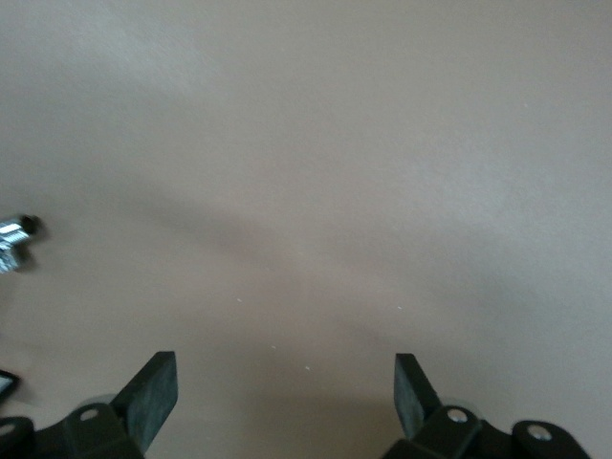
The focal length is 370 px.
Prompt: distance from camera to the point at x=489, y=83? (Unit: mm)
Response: 278 millimeters, roughly.

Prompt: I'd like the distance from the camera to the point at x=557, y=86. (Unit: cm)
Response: The point at x=557, y=86 sits about 28.1 centimeters away.

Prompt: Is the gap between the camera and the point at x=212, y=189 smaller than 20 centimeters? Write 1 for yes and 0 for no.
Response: 0

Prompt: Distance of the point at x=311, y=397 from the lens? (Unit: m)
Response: 0.331 meters or so.

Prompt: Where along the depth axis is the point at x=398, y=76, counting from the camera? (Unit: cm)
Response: Approximately 27.5 centimeters.

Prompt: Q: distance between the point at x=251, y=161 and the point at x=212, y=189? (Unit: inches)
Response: Best guess: 1.5 inches.

